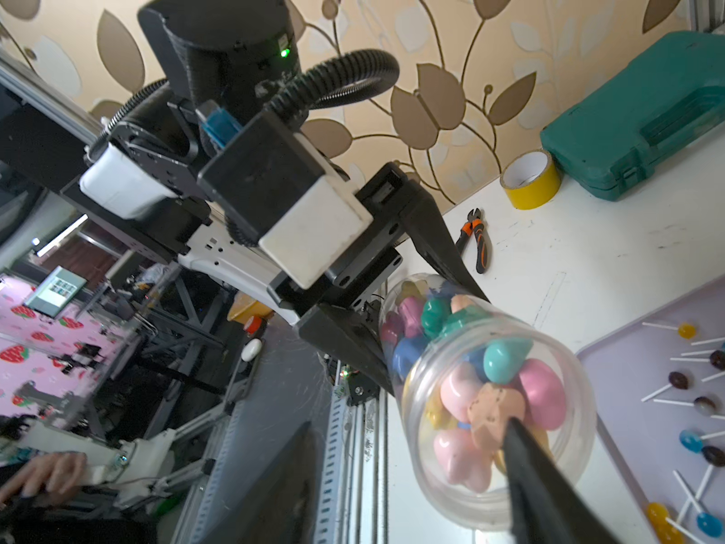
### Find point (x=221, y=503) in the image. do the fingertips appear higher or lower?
higher

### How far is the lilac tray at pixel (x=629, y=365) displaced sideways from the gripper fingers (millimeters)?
229mm right

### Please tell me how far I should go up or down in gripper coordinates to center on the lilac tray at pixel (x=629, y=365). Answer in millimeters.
136mm down

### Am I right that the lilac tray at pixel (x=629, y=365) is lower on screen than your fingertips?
no

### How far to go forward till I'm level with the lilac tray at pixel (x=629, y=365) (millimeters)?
175mm

